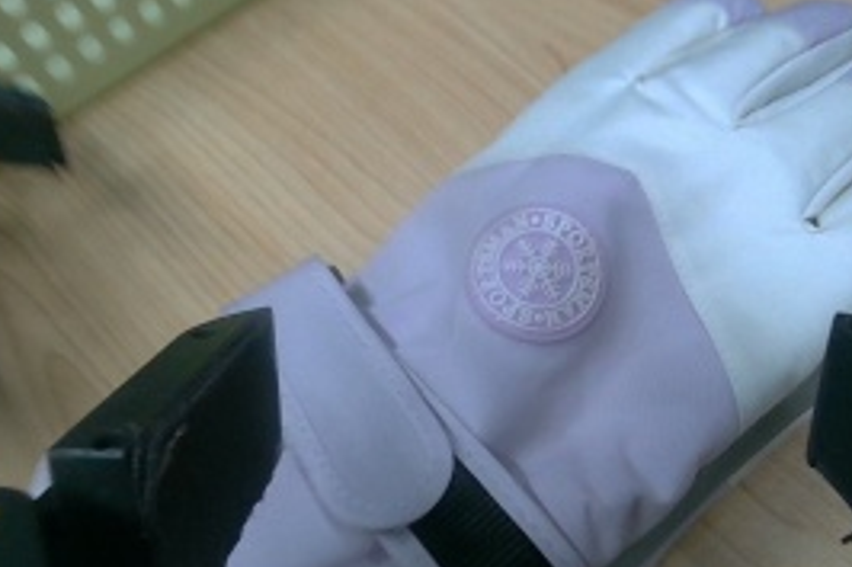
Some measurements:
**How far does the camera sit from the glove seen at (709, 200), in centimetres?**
15.5 centimetres.

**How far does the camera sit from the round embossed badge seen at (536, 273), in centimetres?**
14.3 centimetres.

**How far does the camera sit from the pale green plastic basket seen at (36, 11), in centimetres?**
26.4 centimetres.

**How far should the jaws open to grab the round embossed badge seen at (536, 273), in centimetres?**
2.7 centimetres.

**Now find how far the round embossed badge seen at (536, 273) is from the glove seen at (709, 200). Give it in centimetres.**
4.5 centimetres.

